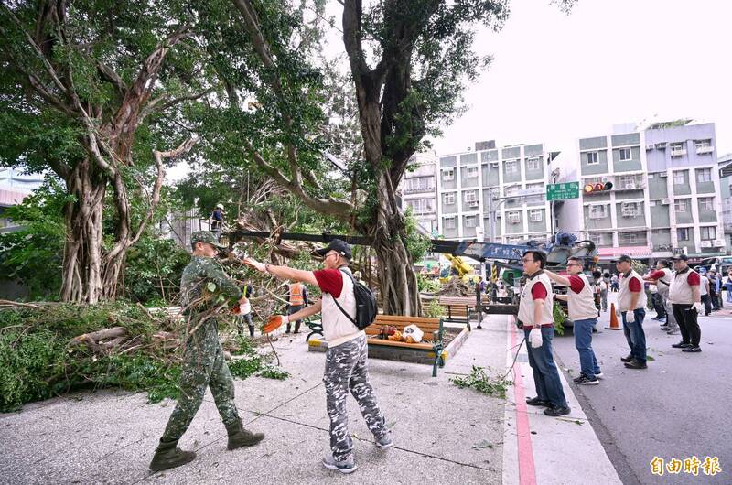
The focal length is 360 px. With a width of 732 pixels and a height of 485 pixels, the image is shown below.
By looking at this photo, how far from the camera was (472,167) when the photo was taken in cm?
3803

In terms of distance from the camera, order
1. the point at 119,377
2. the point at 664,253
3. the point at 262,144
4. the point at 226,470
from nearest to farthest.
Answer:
the point at 226,470
the point at 119,377
the point at 262,144
the point at 664,253

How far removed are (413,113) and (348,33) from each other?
2196 millimetres

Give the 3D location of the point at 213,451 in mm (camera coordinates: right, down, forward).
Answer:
(-1355, 1859, 3164)

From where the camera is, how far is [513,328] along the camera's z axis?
32.7 ft

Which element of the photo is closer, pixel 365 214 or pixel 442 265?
pixel 365 214

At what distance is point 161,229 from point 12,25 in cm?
682

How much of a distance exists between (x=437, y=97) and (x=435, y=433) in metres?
7.00

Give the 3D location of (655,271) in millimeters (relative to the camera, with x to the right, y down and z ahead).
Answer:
(6919, 689, 8500)

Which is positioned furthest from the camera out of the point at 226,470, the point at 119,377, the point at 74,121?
the point at 74,121

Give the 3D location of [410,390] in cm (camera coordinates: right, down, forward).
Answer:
(60, 199, 479)

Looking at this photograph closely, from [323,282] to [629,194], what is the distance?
121 feet

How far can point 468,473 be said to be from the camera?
2818 mm

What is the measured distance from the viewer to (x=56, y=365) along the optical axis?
4391 mm

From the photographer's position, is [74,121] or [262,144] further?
[74,121]

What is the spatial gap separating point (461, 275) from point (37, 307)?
1518 centimetres

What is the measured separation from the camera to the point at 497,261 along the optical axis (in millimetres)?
11328

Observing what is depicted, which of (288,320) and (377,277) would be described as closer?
(288,320)

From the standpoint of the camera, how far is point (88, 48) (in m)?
8.87

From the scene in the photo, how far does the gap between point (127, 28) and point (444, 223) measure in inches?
1308

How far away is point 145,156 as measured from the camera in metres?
12.3

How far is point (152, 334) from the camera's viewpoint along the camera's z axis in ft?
16.8

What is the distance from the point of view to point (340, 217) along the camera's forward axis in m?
8.52
